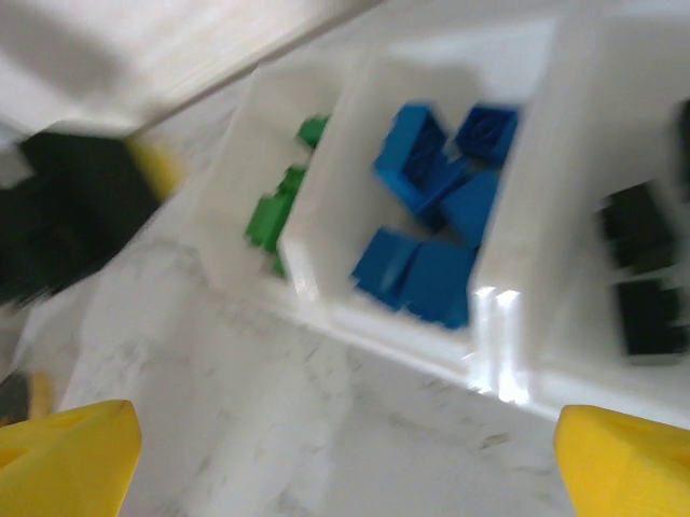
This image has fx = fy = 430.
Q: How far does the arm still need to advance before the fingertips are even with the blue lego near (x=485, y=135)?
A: 20.3cm.
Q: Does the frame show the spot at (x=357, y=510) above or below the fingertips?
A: Below.
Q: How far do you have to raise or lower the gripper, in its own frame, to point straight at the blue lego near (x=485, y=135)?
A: 3.4cm up.
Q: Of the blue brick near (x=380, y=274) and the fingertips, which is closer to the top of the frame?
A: The blue brick near (x=380, y=274).
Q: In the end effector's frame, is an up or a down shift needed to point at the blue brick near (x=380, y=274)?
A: Down.
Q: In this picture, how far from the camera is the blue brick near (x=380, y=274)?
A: 25.6cm.
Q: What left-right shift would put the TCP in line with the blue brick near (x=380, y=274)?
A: 1.9cm right.
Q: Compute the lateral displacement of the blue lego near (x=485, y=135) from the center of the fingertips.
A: 8.5cm right.
